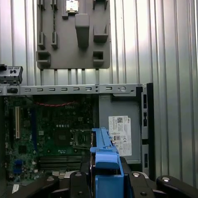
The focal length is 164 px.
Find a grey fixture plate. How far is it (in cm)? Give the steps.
Location: (73, 45)
Edge pixels: (37, 34), (109, 34)
Size in pixels = 109 − 37 = 72 px
True size ≈ 19.7 cm
Depth = focal length × true size ÷ size in pixels = 164 × 19.7 ÷ 72 = 44.9 cm
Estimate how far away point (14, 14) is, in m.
0.463
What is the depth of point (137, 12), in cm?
47.5
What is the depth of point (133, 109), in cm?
31.3
